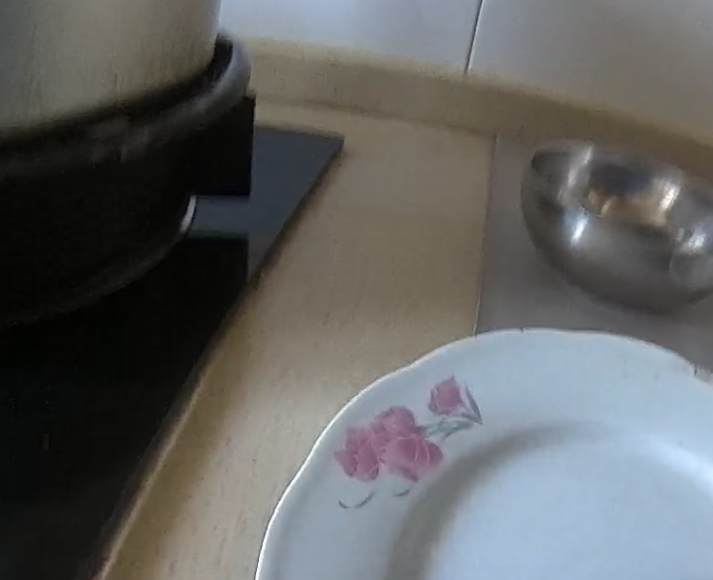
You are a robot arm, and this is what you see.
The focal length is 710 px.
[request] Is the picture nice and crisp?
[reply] No, it looks somewhat soft and blurry.
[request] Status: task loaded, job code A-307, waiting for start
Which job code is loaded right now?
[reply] The job code is A-307.
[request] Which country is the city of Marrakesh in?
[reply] Marrakesh is in Morocco.
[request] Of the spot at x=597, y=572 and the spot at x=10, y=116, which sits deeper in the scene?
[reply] the spot at x=10, y=116
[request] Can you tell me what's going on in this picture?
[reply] It shows a kitchen counter with a white plate decorated with pink flowers, a shiny metal bowl, and a large pot on a black cooktop.
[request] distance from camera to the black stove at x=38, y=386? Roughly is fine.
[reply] 24 cm
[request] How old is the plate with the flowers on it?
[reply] I can't tell the plate's age from a photo.
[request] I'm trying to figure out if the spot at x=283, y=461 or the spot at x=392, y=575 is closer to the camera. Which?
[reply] the spot at x=392, y=575
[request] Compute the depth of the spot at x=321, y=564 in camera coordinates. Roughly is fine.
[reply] 14 cm
